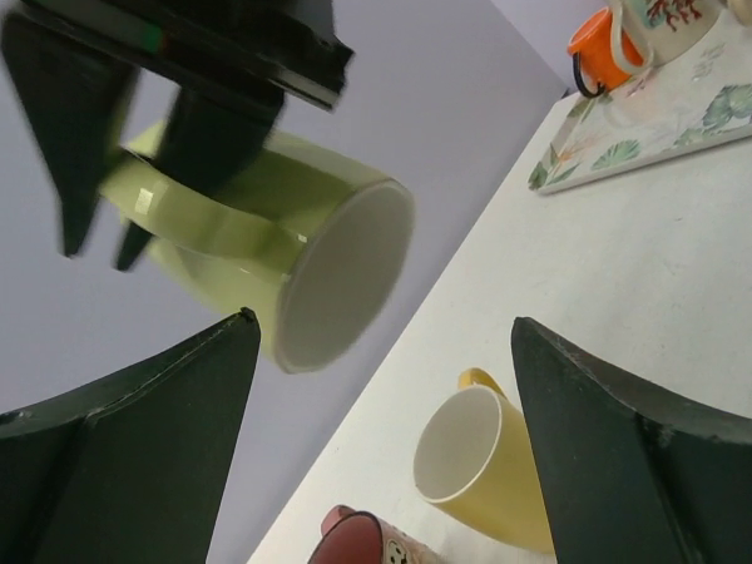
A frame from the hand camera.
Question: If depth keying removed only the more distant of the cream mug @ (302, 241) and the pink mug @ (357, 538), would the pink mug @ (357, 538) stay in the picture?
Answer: no

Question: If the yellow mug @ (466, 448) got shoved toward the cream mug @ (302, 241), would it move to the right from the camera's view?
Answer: no

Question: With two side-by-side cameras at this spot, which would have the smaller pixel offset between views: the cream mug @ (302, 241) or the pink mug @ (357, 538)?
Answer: the pink mug

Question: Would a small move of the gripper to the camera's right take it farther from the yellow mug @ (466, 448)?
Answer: no

